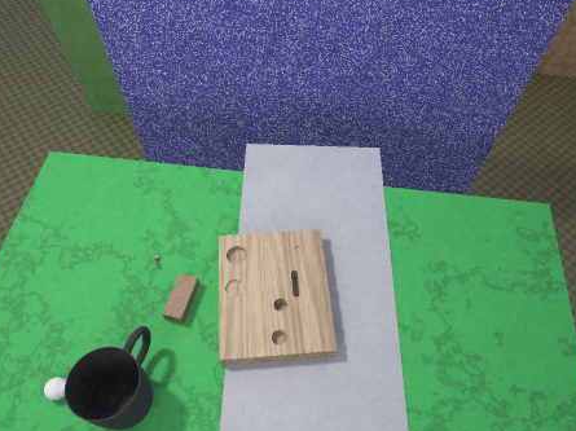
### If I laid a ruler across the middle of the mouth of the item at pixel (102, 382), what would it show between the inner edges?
Roughly 77mm

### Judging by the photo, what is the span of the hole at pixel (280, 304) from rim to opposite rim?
Roughly 18mm

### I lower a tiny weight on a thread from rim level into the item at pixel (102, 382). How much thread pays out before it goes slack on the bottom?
Roughly 82mm

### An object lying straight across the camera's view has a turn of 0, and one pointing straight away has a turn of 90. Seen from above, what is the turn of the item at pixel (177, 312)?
Roughly 75°

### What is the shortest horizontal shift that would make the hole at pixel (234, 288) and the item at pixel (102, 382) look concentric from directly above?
Roughly 188mm

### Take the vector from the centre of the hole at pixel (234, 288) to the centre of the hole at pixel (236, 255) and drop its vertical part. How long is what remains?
Roughly 51mm

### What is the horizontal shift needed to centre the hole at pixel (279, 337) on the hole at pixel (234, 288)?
Roughly 91mm

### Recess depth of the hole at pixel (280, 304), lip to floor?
Roughly 15mm

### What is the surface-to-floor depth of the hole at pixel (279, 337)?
Roughly 11mm

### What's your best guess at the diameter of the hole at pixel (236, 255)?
Roughly 29mm

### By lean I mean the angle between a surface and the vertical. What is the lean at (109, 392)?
Roughly 90°

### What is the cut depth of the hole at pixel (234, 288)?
Roughly 3mm

